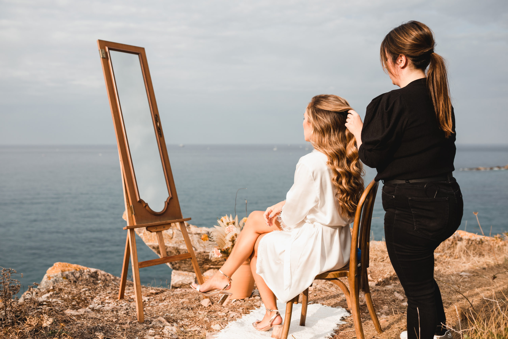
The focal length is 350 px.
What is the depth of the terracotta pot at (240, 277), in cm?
337.1
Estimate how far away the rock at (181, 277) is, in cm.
452.0
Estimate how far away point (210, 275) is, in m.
4.42
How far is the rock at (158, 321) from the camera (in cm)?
294.3
